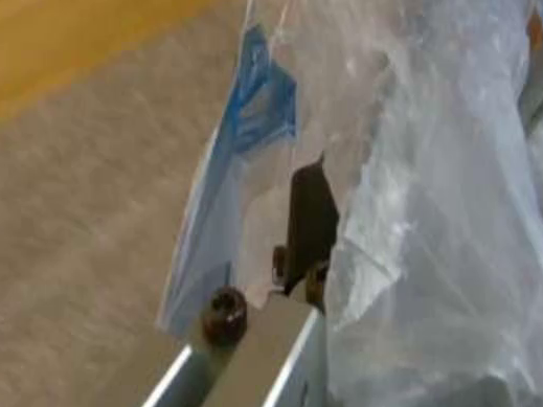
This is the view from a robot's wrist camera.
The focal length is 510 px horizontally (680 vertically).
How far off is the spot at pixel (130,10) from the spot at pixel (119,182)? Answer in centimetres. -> Approx. 11.1 cm.
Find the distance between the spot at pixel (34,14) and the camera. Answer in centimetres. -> Approx. 39.1 cm.
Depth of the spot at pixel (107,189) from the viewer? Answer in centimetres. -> Approx. 43.0 cm.
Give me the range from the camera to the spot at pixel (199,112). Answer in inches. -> Approx. 18.2 in.
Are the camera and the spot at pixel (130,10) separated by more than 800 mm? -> Nope.
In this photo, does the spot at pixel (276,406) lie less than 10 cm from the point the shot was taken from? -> Yep.
